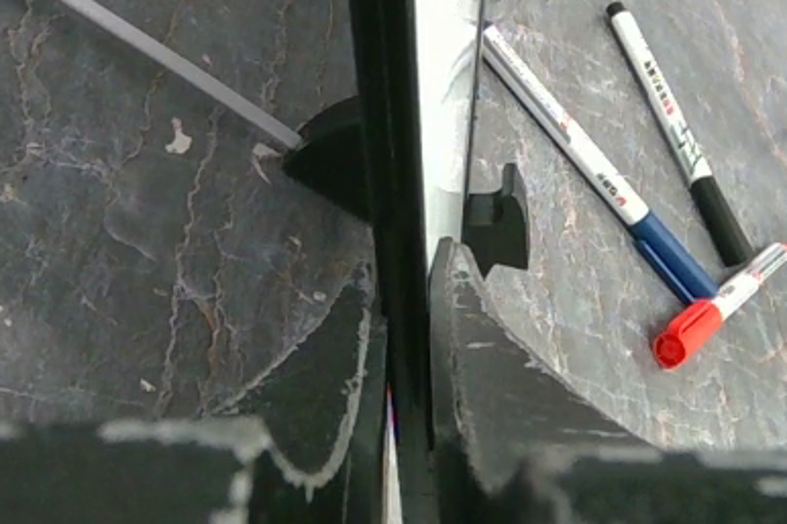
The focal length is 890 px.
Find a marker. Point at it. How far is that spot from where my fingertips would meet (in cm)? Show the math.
Where the fingertips would meet: pixel (412, 261), depth ≈ 14.9 cm
Marker: pixel (718, 219), depth ≈ 38.2 cm
Ahead = object depth - fingertip depth = 38.2 - 14.9 = 23.3 cm
Right of the fingertips ≈ 12.9 cm
Down from the fingertips ≈ 1.0 cm
Straight-line distance = sqrt(ahead^2 + right^2 + down^2) = sqrt(23.3^2 + 12.9^2 + 1.0^2) = 26.7 cm
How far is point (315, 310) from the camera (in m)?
0.218
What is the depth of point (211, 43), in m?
0.244
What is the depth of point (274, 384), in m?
0.091
